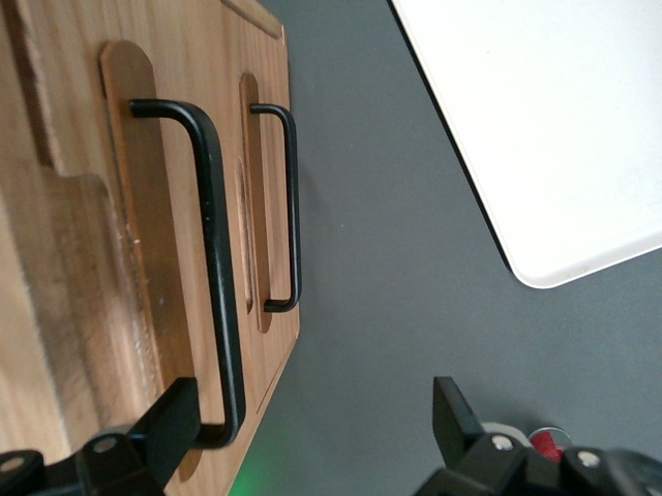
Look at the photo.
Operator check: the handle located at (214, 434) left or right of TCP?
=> Left
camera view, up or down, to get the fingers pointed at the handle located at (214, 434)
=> Down
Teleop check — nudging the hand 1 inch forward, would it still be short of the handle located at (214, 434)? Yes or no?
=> Yes
